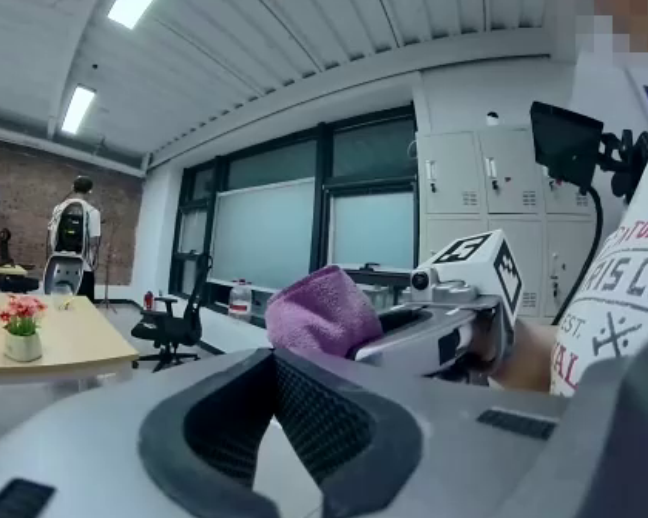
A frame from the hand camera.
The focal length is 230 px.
What's the depth to the surface at <70, 242>?
Answer:
Around 3.9 feet.
Tell me the distance between the surface at <238, 295> and the surface at <62, 247>.
Answer:
Roughly 5.8 feet.
Which of these two is further from the camera: the surface at <378, 304>, the surface at <238, 295>?
Answer:
I think the surface at <238, 295>.
